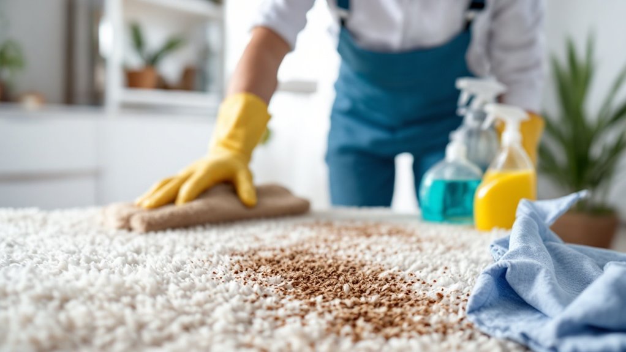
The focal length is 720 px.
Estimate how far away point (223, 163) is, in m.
1.184
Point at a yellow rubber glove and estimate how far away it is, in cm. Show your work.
Pixel: (220, 157)
Edges: (155, 207), (266, 104)
Size in pixels = sqrt((266 - 155)^2 + (207 - 104)^2) = 151 px
Real size: about 25.5 cm
Depth = focal length * real size / size in pixels = 720 * 25.5 / 151 = 121.6 cm
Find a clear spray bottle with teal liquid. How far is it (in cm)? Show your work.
Pixel: (450, 185)
Edges: (441, 222), (461, 135)
Size in pixels = sqrt((461 - 441)^2 + (222 - 135)^2) = 89 px
Real size: about 14.7 cm
Depth = focal length * real size / size in pixels = 720 * 14.7 / 89 = 118.9 cm
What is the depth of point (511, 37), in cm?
145.9
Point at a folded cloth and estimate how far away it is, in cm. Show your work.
Pixel: (206, 210)
Edges: (105, 219), (307, 201)
Size in pixels = sqrt((307 - 105)^2 + (219 - 201)^2) = 203 px
Real size: about 30.8 cm
Depth = focal length * real size / size in pixels = 720 * 30.8 / 203 = 109.2 cm
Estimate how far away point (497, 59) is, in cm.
151.2
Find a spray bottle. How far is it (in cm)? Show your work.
Pixel: (505, 174)
Edges: (498, 226), (514, 106)
Size in pixels = sqrt((514 - 498)^2 + (226 - 106)^2) = 121 px
Real size: about 18.7 cm
Depth = focal length * real size / size in pixels = 720 * 18.7 / 121 = 111.3 cm
